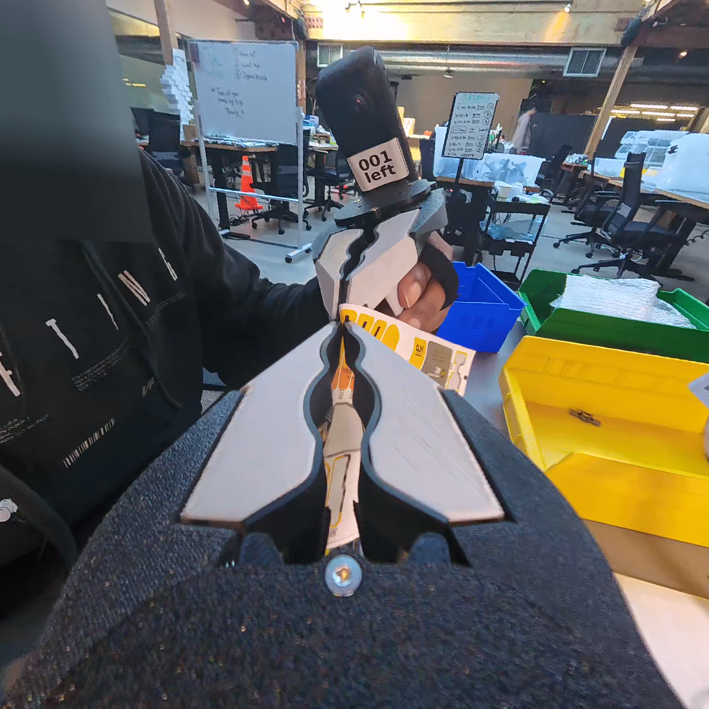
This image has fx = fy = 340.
Depth estimate for the white sticker sheet at pixel (427, 349), please. (Unit: cm) A rough figure will do. Just the number. Answer: 16
Which sits closer to the camera, the blue bin at pixel (479, 304) or the point at (546, 303), in this frame? Answer: blue bin at pixel (479, 304)
What distance is there between the green bin at pixel (640, 330) and the blue bin at pixel (479, 304), in cm? A rough figure will do. Just the number. Answer: 26
Along the viewing direction, how far away is the green bin at pixel (640, 330), in cm? A rough figure will do. Just the number. Answer: 55
The point at (207, 460) — depth, in cm? A rough figure will do. Just the number. Answer: 7
Next: the point at (418, 237) or the point at (320, 243), which is closer to the camera? Answer: point at (418, 237)
In this picture, how far from the camera is the point at (635, 500), in cm? A rough figure will do. Just the number. Answer: 32
Which is further off, the point at (281, 107) or the point at (656, 134)? Answer: point at (656, 134)
